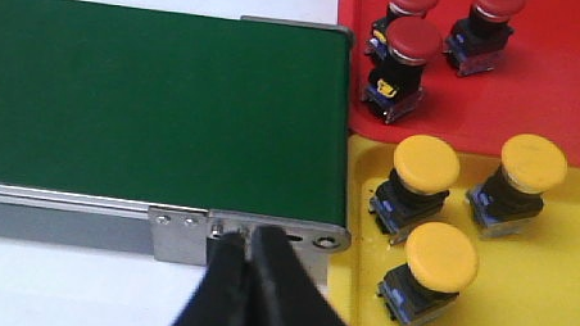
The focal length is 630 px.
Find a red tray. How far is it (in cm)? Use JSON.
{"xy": [578, 82], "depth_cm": 50.9}
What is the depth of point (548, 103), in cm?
49.4
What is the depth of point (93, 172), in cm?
36.1
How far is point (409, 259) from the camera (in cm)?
33.4
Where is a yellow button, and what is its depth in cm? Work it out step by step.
Location: (444, 262)
Endpoints: (407, 257), (477, 257)
Size in the image = 477 - 407 = 70 px
Physical size: about 3.7 cm
Distance = focal length * physical size / size in the image = 630 * 3.7 / 70 = 33.3 cm
